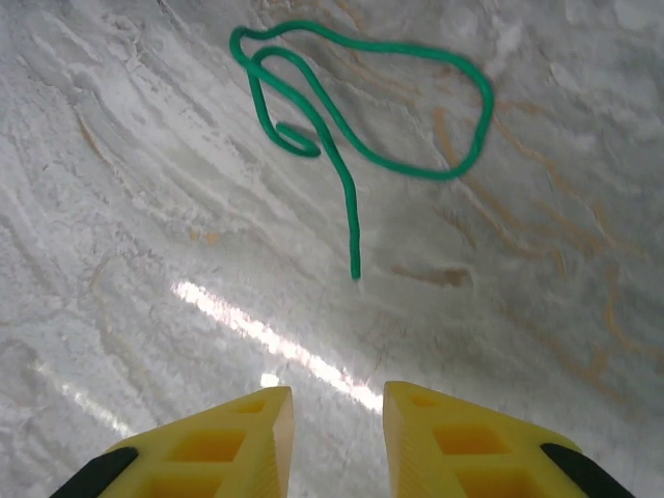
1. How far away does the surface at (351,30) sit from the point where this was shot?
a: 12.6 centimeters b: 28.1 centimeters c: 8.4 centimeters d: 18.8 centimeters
a
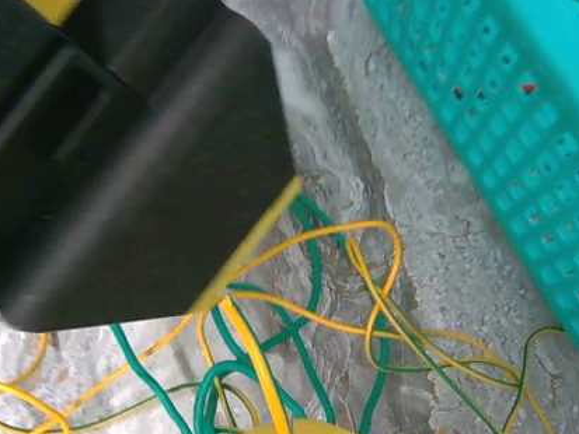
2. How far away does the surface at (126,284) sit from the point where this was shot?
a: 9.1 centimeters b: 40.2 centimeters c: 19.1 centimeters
a
